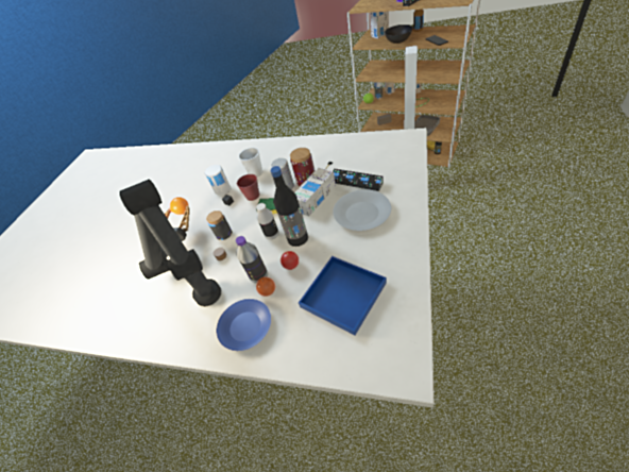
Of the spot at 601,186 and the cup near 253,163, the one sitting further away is the spot at 601,186.
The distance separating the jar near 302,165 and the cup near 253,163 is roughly 0.24 meters.
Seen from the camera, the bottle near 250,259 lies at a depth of 1.02 meters.
